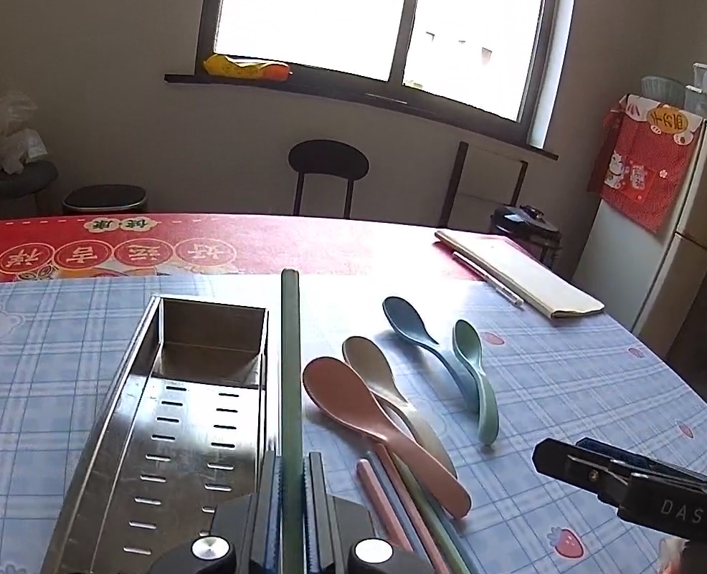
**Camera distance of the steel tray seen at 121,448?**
0.218 meters

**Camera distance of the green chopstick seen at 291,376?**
0.123 meters

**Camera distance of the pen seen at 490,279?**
0.605 meters

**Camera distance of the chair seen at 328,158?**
1.317 meters

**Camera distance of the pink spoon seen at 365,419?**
0.283 meters

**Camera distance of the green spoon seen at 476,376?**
0.349 meters

